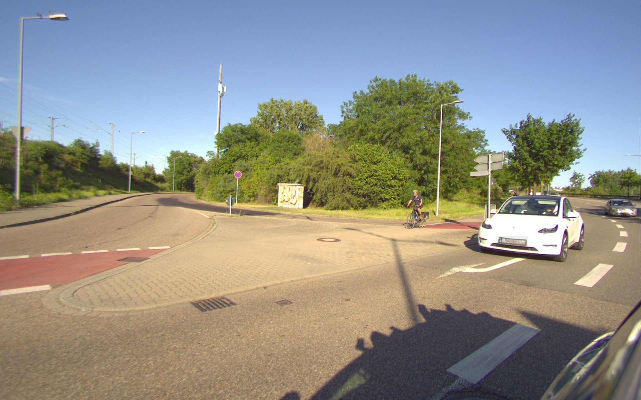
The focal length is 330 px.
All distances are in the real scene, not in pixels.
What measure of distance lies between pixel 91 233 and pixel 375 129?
30594mm

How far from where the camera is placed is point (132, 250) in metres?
7.75

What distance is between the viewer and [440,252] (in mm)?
8809

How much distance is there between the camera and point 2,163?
24.3m

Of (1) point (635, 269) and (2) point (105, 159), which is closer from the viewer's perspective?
(1) point (635, 269)

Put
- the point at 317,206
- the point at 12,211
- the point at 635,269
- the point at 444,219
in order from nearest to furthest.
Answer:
the point at 635,269
the point at 12,211
the point at 444,219
the point at 317,206

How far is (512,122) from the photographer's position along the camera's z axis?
27.3 meters

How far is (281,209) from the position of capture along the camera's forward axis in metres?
25.6

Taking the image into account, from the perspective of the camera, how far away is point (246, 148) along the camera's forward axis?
39347 millimetres

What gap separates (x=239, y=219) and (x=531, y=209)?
12.1 meters

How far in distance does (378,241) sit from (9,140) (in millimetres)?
40084

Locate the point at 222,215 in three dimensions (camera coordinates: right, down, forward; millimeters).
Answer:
(-5122, 1037, 18127)

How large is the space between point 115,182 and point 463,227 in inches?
2131

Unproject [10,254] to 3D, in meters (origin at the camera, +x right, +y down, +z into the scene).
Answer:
(-6.26, 1.14, 6.78)

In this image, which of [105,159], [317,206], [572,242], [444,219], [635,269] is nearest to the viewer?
[635,269]

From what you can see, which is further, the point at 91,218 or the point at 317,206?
the point at 317,206

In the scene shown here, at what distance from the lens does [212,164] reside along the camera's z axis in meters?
38.8

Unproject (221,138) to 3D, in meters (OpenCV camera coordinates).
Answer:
(-13.03, -7.74, 45.84)

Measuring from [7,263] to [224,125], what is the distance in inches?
1566

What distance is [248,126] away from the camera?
43557 millimetres

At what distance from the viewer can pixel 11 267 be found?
18.9 ft

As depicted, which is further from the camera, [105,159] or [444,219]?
[105,159]

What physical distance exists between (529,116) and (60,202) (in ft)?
110
